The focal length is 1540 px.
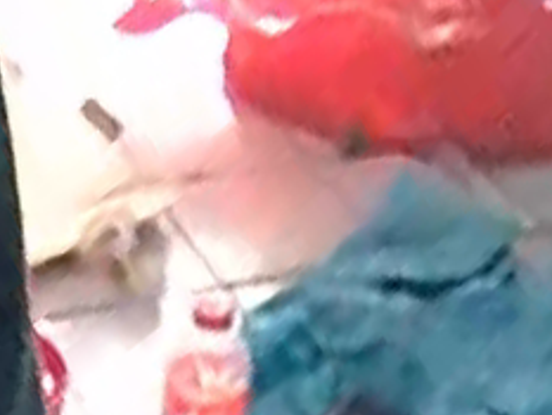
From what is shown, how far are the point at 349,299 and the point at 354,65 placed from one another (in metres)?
0.436

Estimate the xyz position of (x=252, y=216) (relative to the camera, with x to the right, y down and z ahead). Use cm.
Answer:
(-2.7, 1.1, 177.9)

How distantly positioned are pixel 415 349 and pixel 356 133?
40.4 cm

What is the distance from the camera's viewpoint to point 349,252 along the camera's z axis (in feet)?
5.400

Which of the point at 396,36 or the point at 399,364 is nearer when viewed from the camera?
the point at 399,364

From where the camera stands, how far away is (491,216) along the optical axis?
1628 mm

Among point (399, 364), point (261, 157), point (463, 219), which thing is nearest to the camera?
point (399, 364)

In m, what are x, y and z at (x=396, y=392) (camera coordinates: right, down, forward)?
(0.108, 0.165, 1.371)

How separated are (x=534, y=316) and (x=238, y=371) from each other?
1.473ft

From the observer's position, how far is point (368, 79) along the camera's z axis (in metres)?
1.800

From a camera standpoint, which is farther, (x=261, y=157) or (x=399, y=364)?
(x=261, y=157)

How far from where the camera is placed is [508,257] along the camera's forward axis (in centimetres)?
158.0

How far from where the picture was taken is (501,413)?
1.409 meters

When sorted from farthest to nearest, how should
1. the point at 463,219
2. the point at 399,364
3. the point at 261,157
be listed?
1. the point at 261,157
2. the point at 463,219
3. the point at 399,364

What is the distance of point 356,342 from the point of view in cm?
144.5

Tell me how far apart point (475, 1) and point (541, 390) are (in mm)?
642

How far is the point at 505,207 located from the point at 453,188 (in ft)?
0.213

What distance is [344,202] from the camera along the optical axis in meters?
1.728

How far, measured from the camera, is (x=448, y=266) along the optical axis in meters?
1.571

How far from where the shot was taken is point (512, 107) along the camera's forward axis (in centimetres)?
185.8

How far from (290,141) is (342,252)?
21.9 centimetres

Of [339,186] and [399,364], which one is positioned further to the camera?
[339,186]

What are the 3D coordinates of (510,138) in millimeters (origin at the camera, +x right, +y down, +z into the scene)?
(280, -82, 1830)
